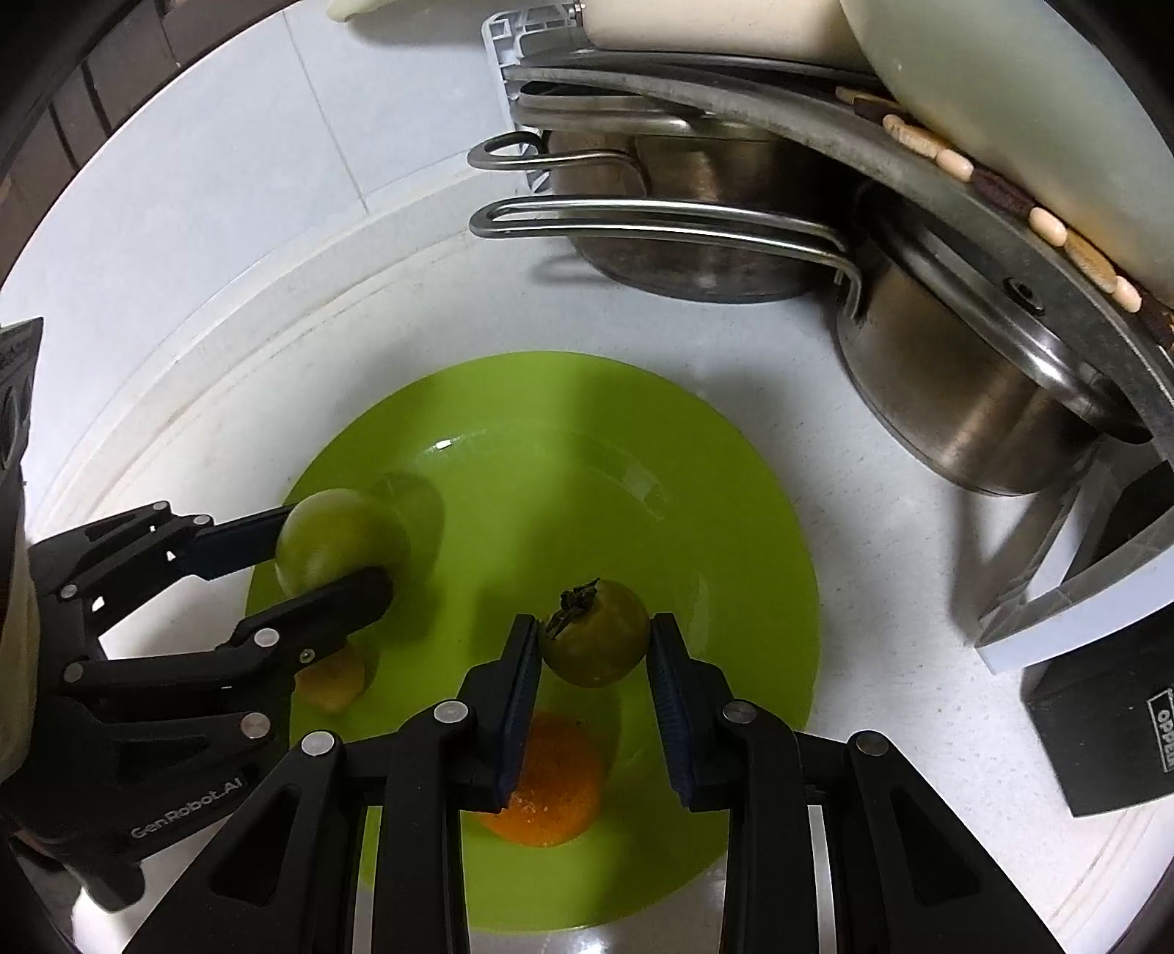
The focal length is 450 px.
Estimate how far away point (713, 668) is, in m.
0.094
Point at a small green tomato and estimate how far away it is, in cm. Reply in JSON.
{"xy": [596, 637], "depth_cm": 10.5}
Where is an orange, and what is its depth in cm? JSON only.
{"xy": [547, 789], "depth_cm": 9.4}
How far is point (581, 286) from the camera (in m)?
0.241
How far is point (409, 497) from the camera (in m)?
0.181
